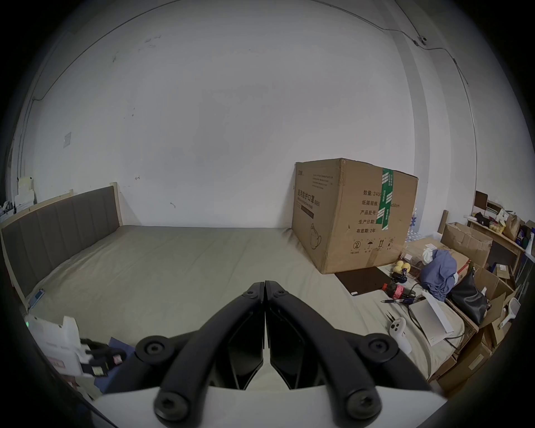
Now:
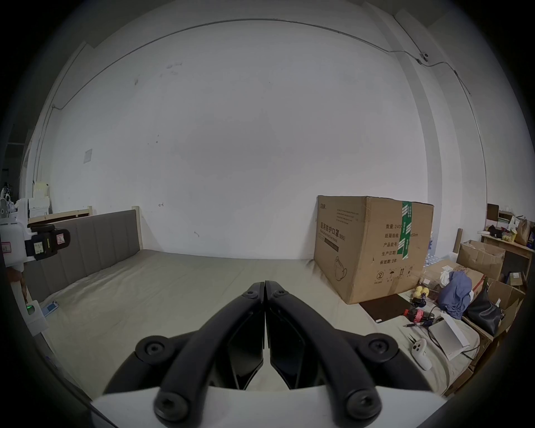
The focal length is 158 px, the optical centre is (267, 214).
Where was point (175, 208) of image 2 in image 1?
[151, 179]
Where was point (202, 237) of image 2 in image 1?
[178, 208]
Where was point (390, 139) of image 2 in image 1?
[376, 111]
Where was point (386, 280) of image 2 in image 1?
[364, 251]
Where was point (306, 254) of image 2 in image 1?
[283, 223]
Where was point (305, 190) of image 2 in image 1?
[282, 157]
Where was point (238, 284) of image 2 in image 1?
[211, 252]
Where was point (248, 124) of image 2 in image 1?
[224, 90]
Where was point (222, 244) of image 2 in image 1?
[198, 214]
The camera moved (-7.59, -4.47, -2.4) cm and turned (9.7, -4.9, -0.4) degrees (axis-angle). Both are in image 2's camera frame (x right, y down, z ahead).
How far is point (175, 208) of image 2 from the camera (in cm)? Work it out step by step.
In image 1: (151, 179)
Lens distortion: too large to triangulate
Depth ≈ 113.3 cm
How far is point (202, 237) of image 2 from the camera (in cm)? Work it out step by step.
In image 1: (178, 208)
Lens distortion: too large to triangulate
Depth ≈ 116.4 cm
